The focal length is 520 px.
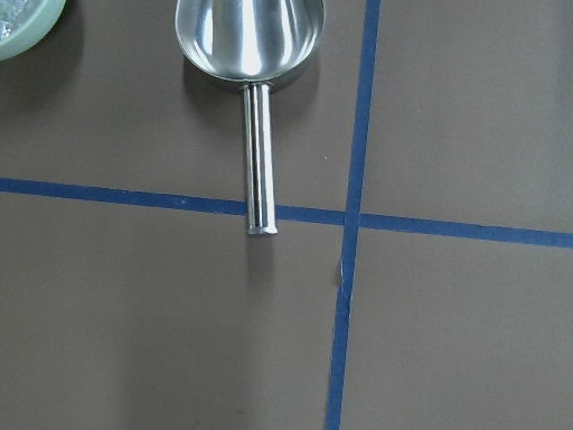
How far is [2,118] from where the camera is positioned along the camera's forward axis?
0.368 meters

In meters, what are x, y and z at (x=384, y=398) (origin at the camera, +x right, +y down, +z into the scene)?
(0.066, 0.124, 0.354)

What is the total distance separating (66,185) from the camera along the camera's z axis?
0.365 m

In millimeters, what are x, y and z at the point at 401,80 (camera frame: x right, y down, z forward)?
(81, -96, 368)

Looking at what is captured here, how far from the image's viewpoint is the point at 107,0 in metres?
0.373

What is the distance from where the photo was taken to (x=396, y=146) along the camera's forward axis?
36.5cm

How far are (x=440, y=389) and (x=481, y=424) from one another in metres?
0.036

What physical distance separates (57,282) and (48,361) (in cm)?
5.4

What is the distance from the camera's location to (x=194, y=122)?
0.368 meters

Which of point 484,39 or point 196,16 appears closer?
point 196,16

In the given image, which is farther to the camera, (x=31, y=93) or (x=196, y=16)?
(x=31, y=93)

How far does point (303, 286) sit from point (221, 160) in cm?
10.6

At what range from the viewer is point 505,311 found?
0.358 meters

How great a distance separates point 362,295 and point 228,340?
0.097m

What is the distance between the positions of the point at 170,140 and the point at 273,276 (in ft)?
0.397

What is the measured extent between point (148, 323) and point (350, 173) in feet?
0.577

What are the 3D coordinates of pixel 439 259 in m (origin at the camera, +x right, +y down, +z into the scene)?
(0.105, 0.030, 0.360)

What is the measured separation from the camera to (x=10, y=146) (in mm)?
367

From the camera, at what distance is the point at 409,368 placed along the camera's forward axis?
1.166 ft

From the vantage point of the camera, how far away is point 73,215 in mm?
364
